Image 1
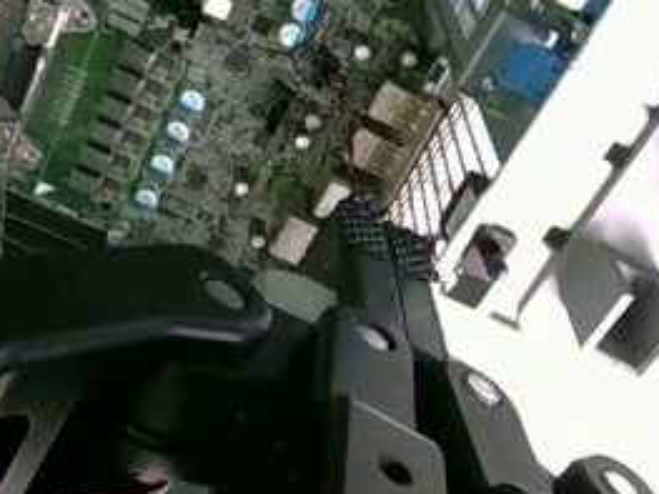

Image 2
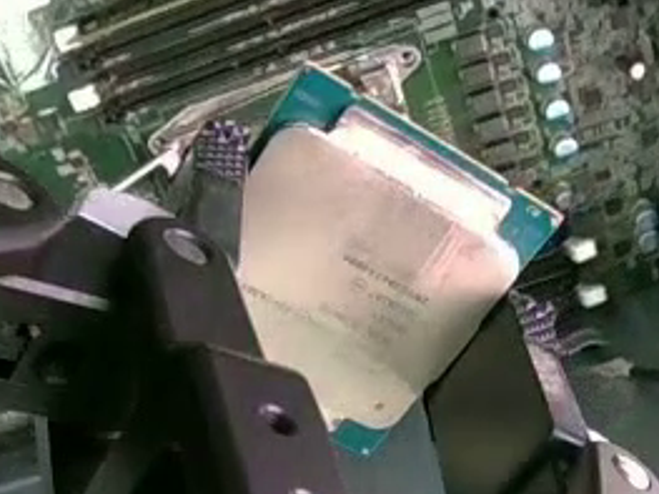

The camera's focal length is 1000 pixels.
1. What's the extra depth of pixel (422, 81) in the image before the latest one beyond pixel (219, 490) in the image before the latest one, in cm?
22.9
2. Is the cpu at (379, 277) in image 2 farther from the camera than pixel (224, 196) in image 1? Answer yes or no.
No.
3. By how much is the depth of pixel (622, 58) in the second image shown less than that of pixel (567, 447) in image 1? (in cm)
9.0
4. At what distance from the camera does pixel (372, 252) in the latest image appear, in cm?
14.1
